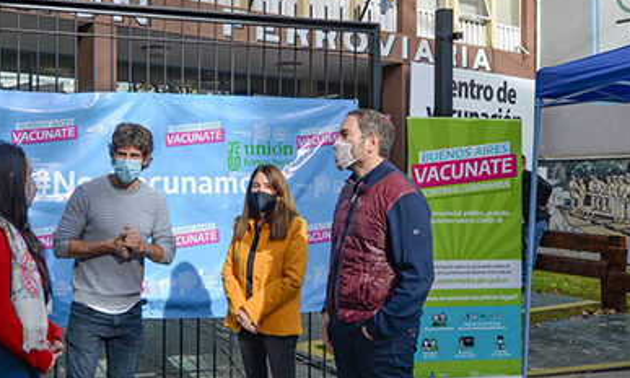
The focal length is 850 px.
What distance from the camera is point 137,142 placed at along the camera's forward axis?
437cm

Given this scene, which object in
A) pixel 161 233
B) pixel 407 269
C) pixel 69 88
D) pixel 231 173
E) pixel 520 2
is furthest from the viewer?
pixel 520 2

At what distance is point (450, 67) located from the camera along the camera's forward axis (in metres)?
6.97

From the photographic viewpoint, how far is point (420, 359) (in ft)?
21.7

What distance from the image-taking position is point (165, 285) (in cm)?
604

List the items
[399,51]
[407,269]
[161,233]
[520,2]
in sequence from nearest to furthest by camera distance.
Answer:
[407,269]
[161,233]
[399,51]
[520,2]

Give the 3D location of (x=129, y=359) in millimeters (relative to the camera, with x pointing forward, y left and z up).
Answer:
(4276, 953, -873)

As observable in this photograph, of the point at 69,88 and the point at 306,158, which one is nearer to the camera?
the point at 306,158

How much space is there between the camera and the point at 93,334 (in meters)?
4.14

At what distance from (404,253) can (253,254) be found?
1.34 meters

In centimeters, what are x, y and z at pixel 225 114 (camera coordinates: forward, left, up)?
(628, 67, 55)

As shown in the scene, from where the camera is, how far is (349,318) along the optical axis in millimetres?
3748

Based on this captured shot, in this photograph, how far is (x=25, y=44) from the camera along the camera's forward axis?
46.2 feet

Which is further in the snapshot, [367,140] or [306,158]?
[306,158]

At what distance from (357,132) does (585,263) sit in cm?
937

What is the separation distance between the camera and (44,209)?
227 inches

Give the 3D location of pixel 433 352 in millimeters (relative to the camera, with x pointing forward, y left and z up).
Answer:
(6657, -935, -1291)

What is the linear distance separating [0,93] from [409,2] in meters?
13.6

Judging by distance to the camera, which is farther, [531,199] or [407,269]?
[531,199]

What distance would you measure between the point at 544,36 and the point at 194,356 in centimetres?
1333

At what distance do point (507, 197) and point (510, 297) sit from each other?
2.64ft

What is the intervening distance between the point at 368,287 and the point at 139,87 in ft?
40.2

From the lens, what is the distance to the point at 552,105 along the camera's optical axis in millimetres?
7429
